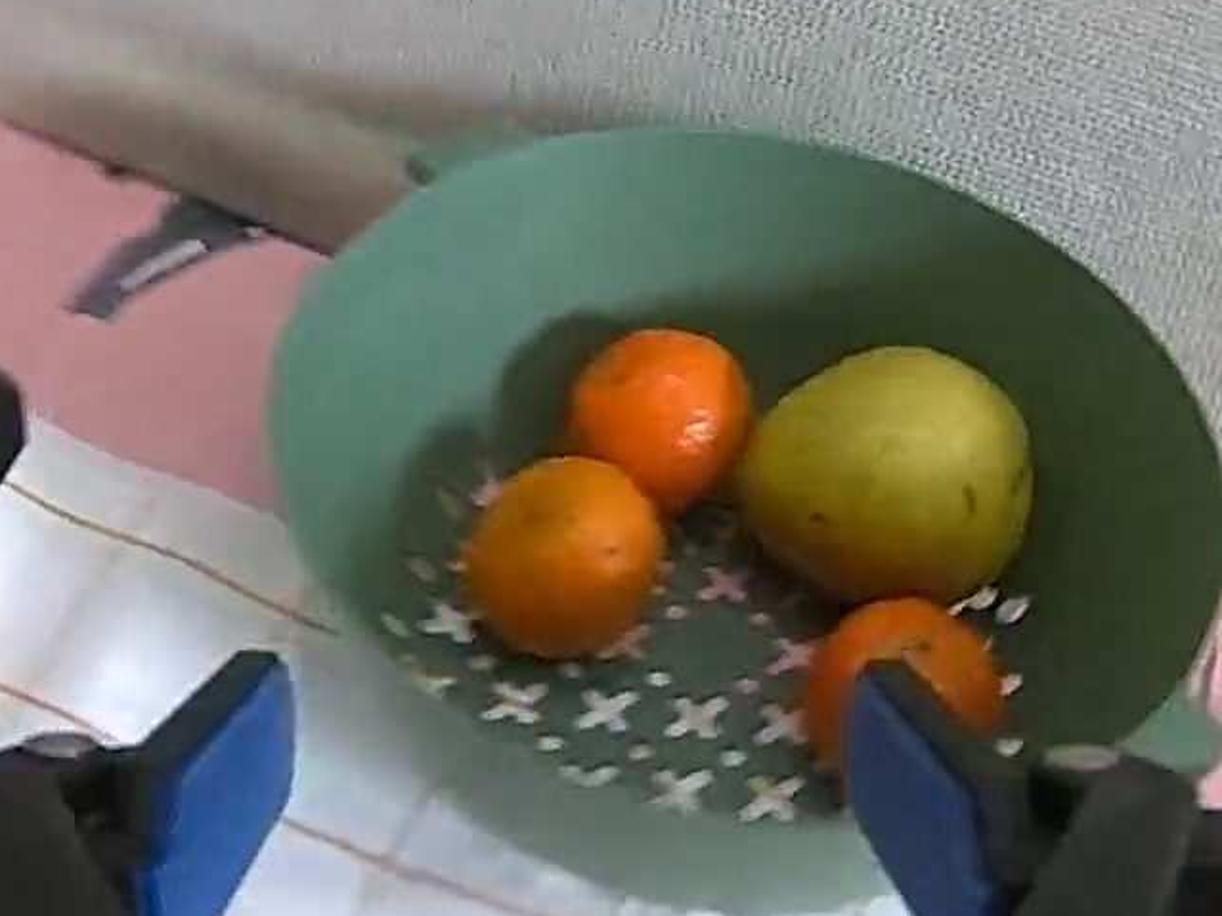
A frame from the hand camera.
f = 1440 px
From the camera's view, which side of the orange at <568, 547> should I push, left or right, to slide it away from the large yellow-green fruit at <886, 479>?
Right
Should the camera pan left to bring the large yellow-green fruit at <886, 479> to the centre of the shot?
No
